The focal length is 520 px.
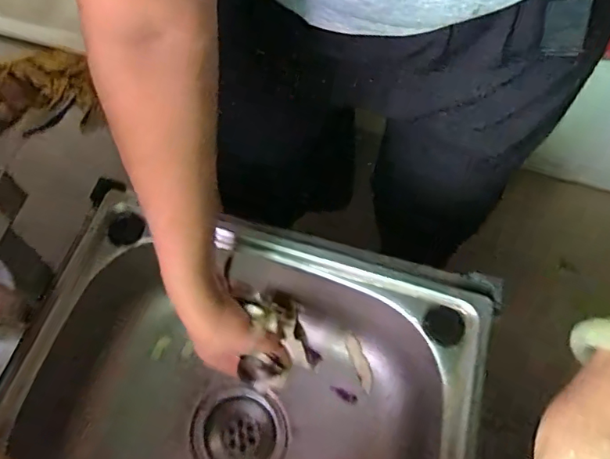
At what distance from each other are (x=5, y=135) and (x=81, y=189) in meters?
0.249

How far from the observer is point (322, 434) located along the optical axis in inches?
24.15

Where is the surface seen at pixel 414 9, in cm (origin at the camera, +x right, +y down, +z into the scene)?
(7.7, -15.6, 36.4)

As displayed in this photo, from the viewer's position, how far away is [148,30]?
1.050 feet

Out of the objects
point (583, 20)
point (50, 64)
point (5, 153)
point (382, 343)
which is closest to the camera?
point (583, 20)

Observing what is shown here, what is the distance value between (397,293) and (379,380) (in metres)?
0.139

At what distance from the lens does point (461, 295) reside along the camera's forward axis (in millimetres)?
532

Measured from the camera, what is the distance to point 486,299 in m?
0.528

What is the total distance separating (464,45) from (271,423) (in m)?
0.460

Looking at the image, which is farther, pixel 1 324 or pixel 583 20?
pixel 1 324

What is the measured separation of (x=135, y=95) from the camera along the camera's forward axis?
33.8 centimetres

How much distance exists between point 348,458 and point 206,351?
0.221 metres

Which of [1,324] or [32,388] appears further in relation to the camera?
[1,324]

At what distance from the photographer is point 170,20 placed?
0.324 meters

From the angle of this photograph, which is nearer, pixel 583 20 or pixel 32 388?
pixel 583 20

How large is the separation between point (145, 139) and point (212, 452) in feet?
1.348

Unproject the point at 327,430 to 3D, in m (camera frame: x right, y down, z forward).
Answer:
(0.023, 0.228, 0.615)

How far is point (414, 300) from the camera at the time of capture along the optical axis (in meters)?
0.536

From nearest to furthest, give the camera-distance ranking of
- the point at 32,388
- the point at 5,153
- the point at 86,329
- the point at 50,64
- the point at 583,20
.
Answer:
the point at 583,20 < the point at 32,388 < the point at 86,329 < the point at 5,153 < the point at 50,64

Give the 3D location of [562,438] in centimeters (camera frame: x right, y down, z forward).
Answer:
(10.2, 8.3, 22.6)

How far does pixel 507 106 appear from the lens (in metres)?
0.553

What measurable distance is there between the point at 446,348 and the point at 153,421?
1.181 feet

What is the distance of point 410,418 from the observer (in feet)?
1.957
